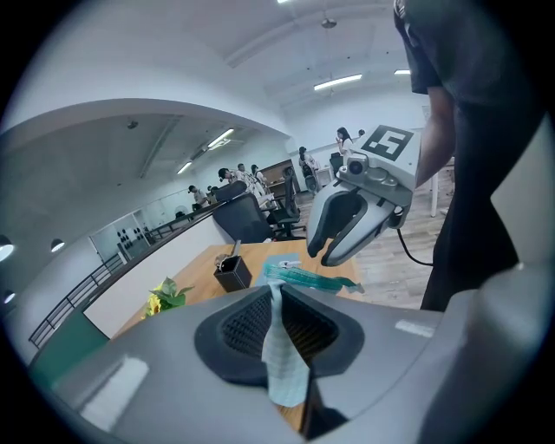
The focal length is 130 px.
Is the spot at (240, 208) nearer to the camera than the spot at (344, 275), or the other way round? The spot at (344, 275), it seems.
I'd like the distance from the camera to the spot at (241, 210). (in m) It's about 1.26 meters away.
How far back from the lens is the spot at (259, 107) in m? Looks like 2.30 meters.
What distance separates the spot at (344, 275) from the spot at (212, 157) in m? Close to 6.13 meters.
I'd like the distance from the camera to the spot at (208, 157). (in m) Looks like 4.93 meters.
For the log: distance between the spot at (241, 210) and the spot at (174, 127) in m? My estimate is 3.48 meters.
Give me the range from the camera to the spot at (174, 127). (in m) The depth is 2.44 meters.
